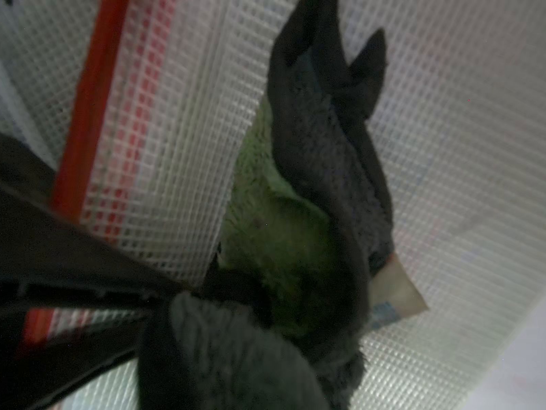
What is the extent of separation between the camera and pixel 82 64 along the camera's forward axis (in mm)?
69

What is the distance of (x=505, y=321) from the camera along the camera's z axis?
9.9 cm

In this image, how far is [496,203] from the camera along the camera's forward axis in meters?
0.087

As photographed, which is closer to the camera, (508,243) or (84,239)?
(84,239)

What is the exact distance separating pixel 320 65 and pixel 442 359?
0.118 metres

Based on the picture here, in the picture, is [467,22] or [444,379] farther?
[444,379]

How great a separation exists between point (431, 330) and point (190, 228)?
103 millimetres

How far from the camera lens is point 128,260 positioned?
0.067m

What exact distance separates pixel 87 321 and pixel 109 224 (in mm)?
30

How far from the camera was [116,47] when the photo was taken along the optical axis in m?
0.060

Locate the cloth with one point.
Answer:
(322, 160)

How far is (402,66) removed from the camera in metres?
0.075

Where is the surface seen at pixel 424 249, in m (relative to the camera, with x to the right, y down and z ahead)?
(0.055, 0.015, 0.090)

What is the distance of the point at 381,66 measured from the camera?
0.249 feet

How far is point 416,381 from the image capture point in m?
0.105

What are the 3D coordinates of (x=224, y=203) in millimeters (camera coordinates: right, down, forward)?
(-18, 0, 83)

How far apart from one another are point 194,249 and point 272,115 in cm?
5.5

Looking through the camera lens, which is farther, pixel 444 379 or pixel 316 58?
pixel 444 379
